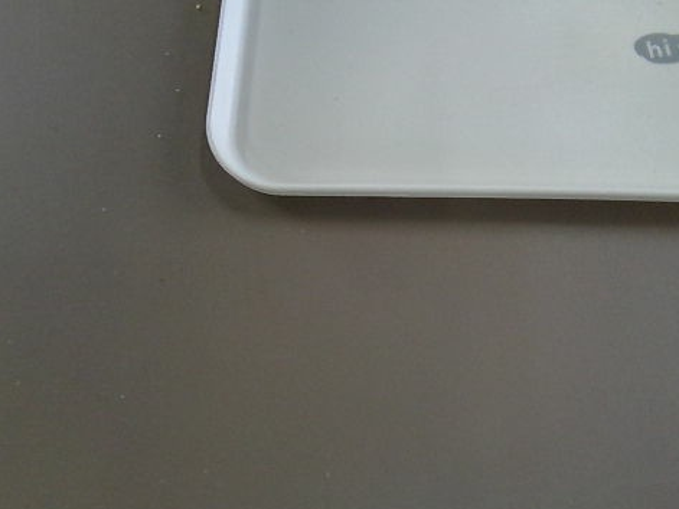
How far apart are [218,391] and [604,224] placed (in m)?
0.173

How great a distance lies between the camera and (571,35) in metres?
0.307

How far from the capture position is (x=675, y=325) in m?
0.262

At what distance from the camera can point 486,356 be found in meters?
0.263

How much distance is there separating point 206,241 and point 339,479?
0.114 meters

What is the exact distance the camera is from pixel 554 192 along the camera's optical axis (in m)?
0.274

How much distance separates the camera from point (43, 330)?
279 millimetres

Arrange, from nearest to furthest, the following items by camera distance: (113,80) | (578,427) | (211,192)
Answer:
(578,427), (211,192), (113,80)

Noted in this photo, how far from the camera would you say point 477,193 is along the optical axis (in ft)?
0.911

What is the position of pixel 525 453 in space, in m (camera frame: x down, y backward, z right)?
(0.075, -0.250, 0.070)

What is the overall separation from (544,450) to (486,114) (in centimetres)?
14.5

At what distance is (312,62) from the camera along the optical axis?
312mm

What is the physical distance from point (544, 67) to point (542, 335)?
0.124m

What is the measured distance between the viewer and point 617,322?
264 mm

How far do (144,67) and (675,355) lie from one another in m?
0.265

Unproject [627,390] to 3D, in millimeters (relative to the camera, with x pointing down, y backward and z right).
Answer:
(52, -255, 111)

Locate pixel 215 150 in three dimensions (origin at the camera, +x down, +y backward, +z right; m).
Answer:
(-0.044, -0.288, -0.053)

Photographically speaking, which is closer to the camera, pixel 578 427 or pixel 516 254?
pixel 578 427

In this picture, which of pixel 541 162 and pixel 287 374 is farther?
pixel 541 162

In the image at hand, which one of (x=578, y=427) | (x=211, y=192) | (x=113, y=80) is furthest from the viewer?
(x=113, y=80)

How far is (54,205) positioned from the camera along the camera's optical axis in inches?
11.75

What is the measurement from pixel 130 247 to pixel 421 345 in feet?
0.431

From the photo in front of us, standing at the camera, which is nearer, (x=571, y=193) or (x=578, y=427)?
(x=578, y=427)
